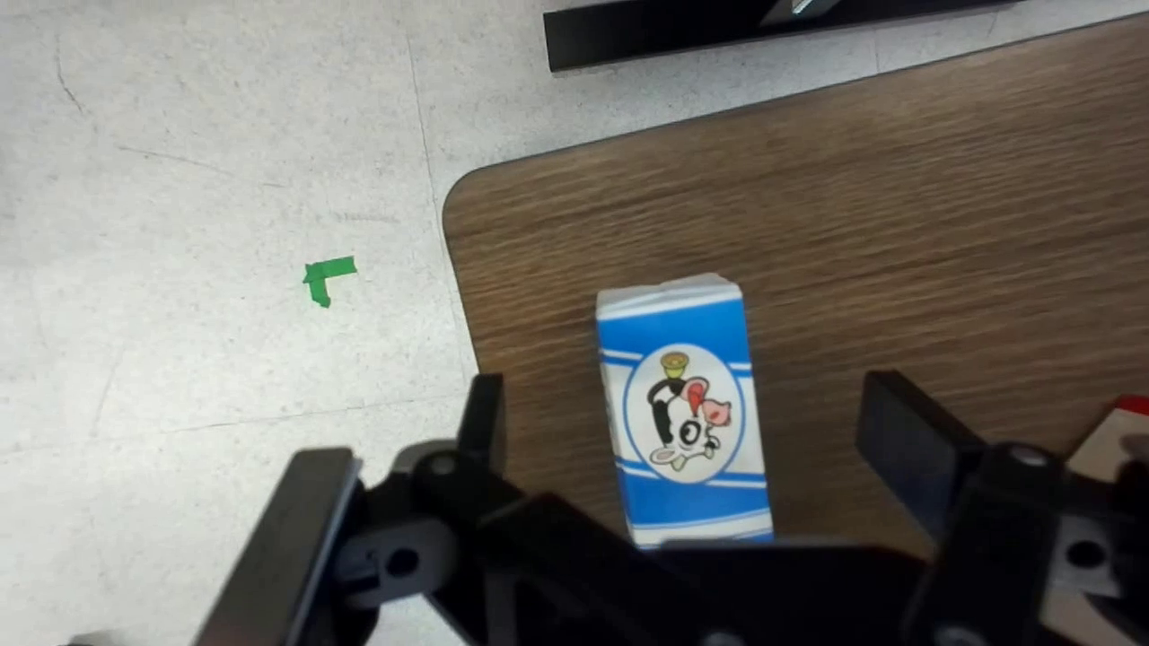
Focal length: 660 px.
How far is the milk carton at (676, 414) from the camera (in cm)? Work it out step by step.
Physical span ≈ 3.8 cm
Endpoints: (609, 424), (755, 404)
Apparent span = √((755 - 609)² + (424 - 404)²) = 147 px
Depth = focal length × physical span / apparent span = 660 × 3.8 / 147 = 17.1 cm
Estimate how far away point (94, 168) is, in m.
0.89
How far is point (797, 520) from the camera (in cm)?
21.8
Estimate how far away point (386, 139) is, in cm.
86.5
